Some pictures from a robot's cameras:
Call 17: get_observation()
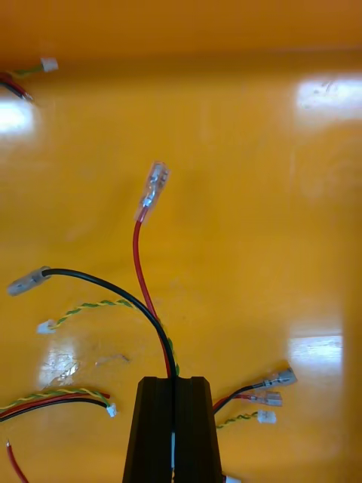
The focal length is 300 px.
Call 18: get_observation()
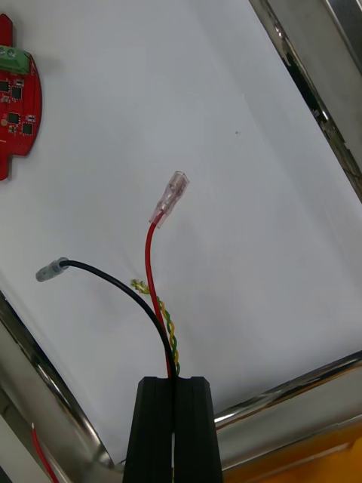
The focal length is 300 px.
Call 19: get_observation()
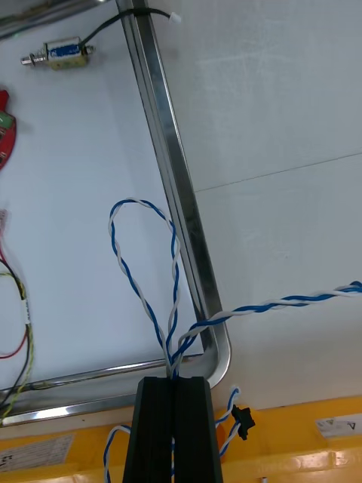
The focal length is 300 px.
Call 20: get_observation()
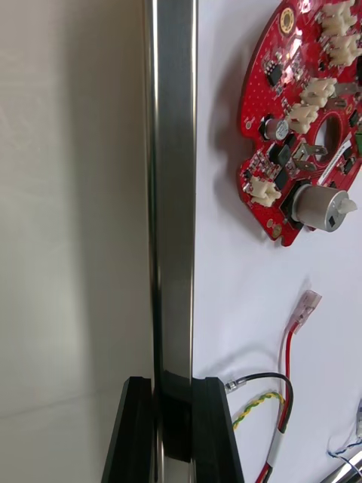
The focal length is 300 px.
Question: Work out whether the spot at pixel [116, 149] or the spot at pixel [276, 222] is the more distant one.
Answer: the spot at pixel [276, 222]

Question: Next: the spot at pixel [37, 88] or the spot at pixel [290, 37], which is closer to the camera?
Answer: the spot at pixel [37, 88]

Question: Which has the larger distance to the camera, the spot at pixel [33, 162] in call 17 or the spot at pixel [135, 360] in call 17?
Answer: the spot at pixel [135, 360] in call 17

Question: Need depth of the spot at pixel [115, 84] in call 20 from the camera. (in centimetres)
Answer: approximately 11.1 cm

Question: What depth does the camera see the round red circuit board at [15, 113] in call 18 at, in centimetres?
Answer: approximately 16.4 cm

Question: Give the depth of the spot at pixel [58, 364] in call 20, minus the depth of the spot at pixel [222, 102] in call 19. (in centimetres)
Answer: -10.8 cm

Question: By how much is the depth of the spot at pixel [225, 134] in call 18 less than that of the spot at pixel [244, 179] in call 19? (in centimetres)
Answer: 8.8 cm

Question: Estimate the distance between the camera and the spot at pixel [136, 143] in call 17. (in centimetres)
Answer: approximately 12.9 cm

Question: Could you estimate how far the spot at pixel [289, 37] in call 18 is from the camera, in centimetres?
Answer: approximately 14.0 cm

